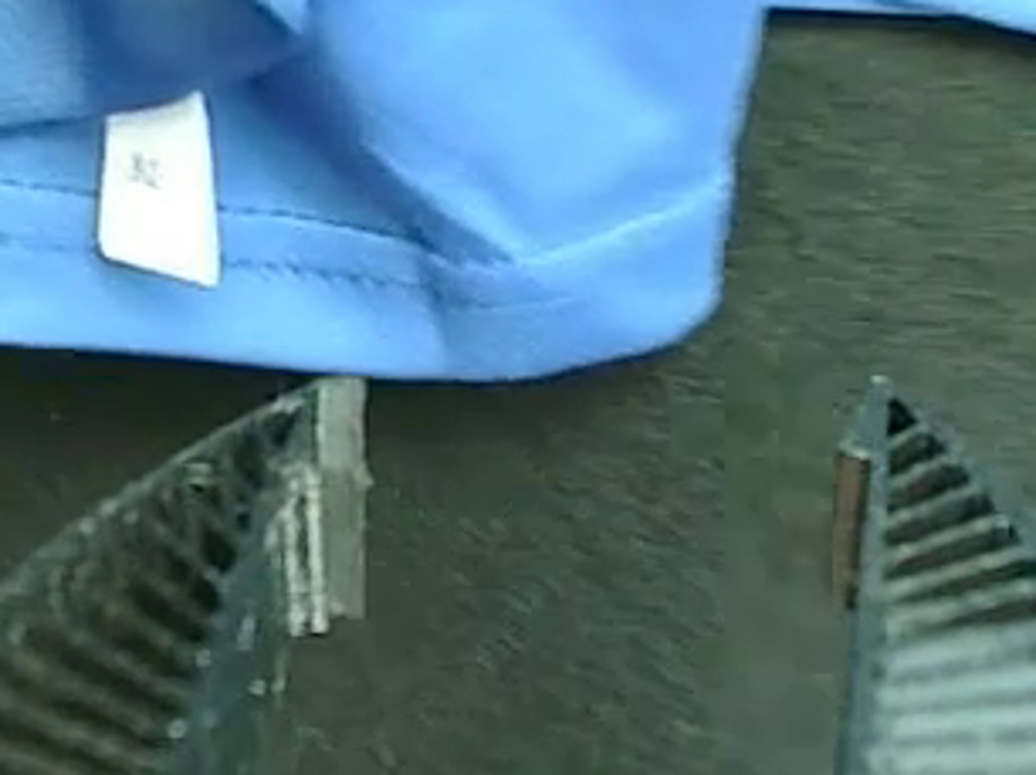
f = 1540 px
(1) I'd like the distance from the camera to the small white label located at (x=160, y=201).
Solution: 14.7cm.
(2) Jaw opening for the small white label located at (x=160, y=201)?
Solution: 1.1cm.
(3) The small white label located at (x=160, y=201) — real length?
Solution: 1.6cm.
